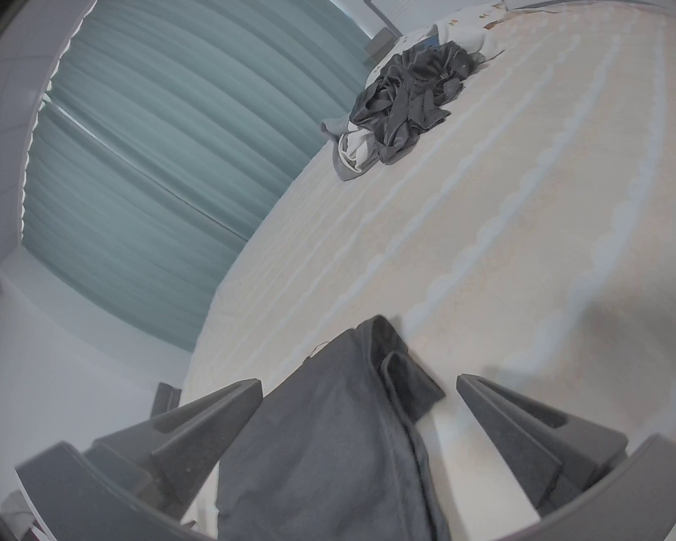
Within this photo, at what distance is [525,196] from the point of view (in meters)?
0.12

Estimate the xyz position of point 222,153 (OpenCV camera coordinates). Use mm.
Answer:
(-797, -795, 1264)

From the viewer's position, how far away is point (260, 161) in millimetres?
1354

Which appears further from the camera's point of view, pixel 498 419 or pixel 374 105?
pixel 374 105

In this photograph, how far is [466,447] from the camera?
8.0 centimetres

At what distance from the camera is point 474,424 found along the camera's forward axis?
8.4 cm

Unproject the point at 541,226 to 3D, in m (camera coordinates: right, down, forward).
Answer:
(0.131, -0.030, 0.102)

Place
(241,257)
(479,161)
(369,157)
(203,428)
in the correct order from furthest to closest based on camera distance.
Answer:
(241,257)
(369,157)
(479,161)
(203,428)

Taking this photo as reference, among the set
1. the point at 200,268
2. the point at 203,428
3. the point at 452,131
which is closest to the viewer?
the point at 203,428

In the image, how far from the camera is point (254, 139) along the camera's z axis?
4.161ft

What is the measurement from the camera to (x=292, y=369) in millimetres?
246

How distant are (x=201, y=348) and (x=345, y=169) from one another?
96.9cm

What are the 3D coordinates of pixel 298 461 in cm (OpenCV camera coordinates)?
(-3.5, 15.6, 13.8)

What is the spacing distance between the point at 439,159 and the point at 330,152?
679mm

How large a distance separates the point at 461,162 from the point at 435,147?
0.07m

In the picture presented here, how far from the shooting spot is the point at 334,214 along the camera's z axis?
1.237 ft

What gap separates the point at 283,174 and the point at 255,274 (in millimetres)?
1077

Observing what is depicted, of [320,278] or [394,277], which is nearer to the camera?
[394,277]

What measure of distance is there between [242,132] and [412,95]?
1359 millimetres

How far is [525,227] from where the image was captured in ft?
0.37

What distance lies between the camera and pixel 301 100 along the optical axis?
1190mm

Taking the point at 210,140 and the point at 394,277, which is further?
the point at 210,140
